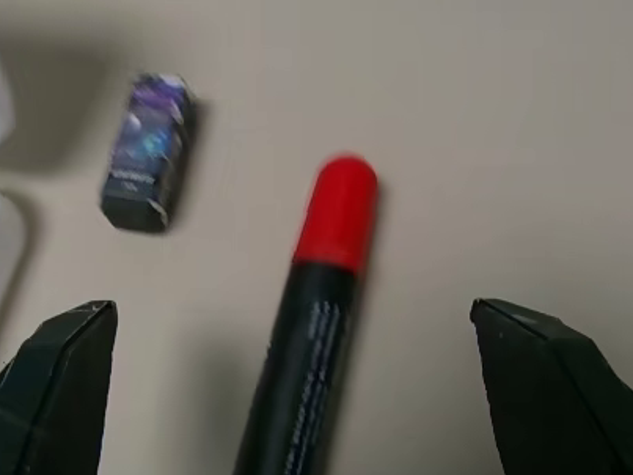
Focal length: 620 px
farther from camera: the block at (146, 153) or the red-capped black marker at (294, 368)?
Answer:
The block.
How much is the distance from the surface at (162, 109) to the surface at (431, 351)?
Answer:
Roughly 0.096 meters.
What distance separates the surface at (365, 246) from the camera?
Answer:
Roughly 0.160 meters.
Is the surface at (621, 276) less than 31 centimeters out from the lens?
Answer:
Yes.
